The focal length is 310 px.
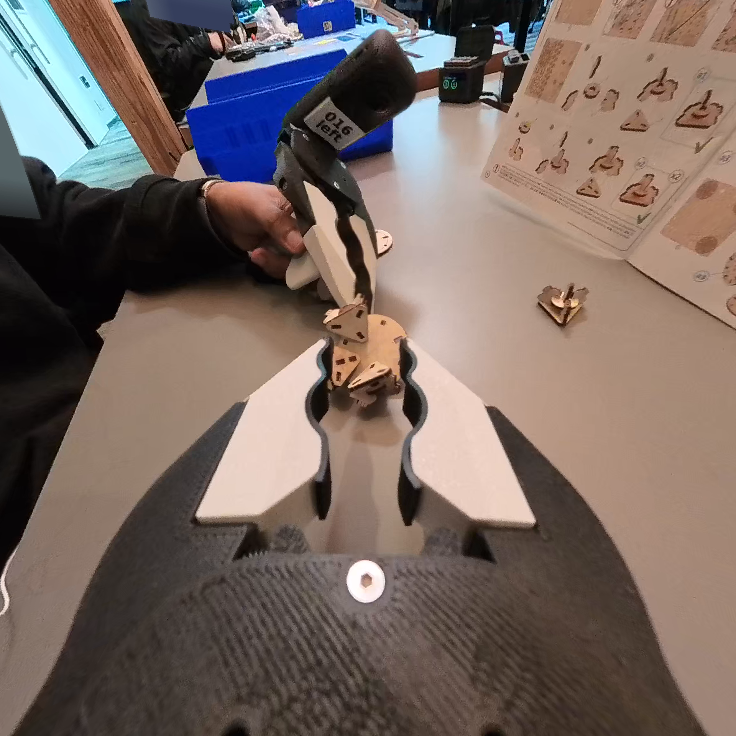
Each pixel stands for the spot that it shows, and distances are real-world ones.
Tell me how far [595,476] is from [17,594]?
312 millimetres

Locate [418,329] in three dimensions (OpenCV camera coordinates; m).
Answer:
(0.040, -0.030, 0.243)

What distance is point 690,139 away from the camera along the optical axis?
0.681 ft

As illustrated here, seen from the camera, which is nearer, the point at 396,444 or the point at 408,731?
the point at 408,731

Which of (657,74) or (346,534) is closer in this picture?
(346,534)

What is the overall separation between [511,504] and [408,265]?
26.3 cm

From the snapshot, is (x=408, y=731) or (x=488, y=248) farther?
(x=488, y=248)

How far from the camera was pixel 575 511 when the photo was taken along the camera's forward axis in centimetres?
6.5

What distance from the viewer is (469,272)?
27.5 centimetres

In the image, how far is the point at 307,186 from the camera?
0.718ft

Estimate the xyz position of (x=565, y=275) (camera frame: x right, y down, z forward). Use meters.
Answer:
(0.164, -0.077, 0.255)

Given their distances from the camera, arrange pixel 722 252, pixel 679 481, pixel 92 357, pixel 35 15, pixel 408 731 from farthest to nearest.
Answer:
pixel 35 15 > pixel 92 357 > pixel 722 252 > pixel 679 481 > pixel 408 731

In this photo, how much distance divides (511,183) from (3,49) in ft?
17.603

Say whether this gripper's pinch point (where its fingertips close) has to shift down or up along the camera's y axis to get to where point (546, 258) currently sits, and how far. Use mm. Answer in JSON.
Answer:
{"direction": "up", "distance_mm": 82}

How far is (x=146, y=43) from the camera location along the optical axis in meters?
1.587

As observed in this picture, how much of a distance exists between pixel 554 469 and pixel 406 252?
0.903 feet

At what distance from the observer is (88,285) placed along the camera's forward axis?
1.081ft

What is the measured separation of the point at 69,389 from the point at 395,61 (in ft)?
1.134

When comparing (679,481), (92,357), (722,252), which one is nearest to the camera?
(679,481)

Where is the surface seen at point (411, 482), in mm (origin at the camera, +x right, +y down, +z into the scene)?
(10, 27, 72)

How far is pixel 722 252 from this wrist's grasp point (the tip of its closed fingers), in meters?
0.245

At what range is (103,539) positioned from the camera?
0.176 meters

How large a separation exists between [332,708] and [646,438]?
0.202 metres

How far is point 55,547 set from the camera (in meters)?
0.177

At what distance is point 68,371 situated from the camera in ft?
0.887

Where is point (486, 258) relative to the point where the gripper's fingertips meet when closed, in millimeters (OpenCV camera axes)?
(109, -87, 132)

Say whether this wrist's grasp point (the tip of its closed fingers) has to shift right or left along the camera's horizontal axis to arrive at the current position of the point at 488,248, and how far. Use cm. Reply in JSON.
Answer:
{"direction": "right", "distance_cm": 11.5}
